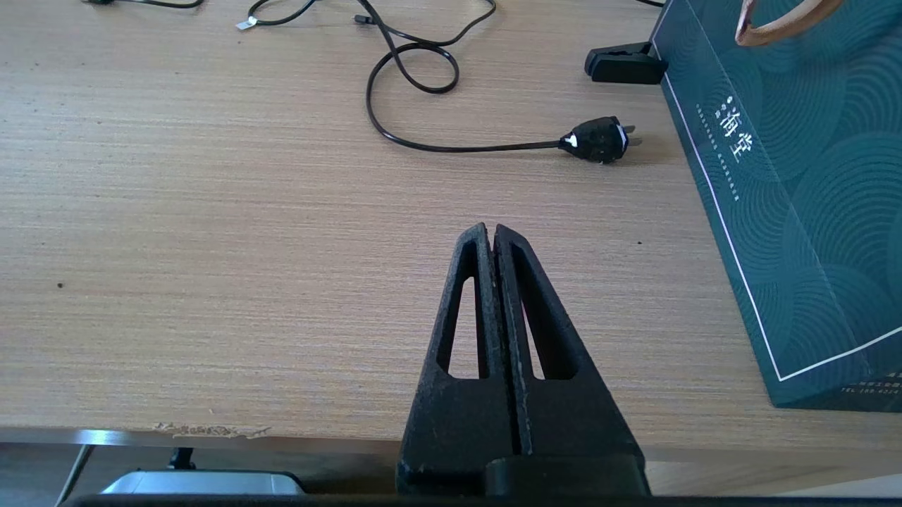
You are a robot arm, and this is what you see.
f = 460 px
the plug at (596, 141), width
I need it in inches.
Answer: 1.4 in
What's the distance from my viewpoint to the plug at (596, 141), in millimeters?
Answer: 332 mm
